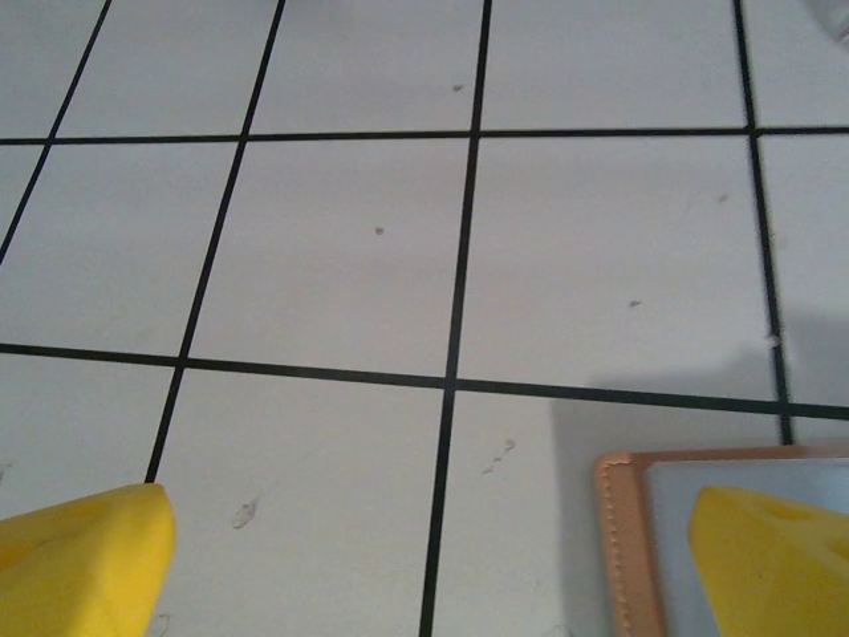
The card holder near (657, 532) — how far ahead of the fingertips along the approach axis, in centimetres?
3.8
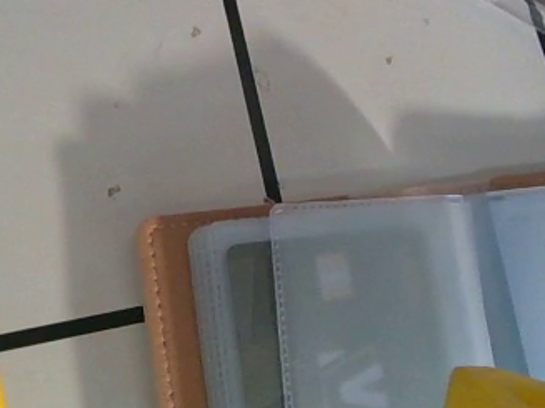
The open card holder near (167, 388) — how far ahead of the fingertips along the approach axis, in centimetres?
4.4
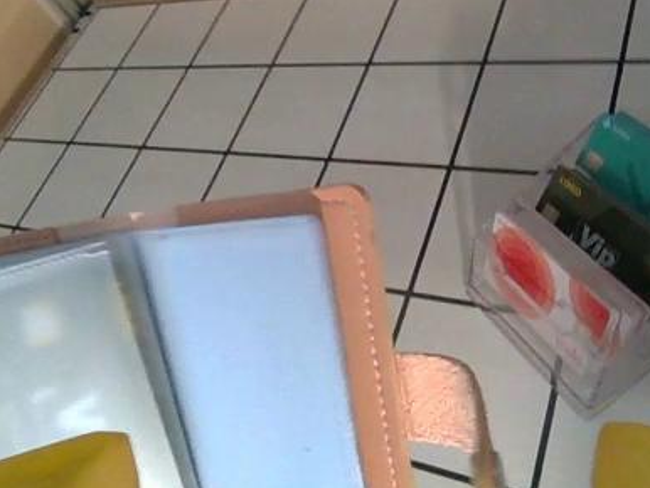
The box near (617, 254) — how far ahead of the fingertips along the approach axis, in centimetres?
22.7
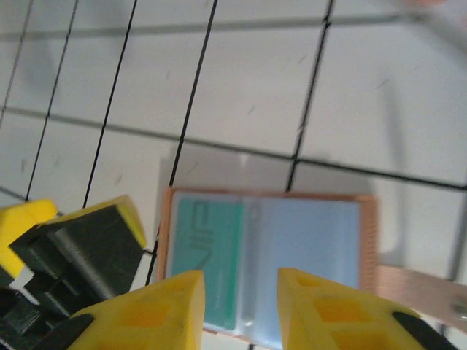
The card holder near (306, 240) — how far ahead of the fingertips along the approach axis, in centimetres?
8.0
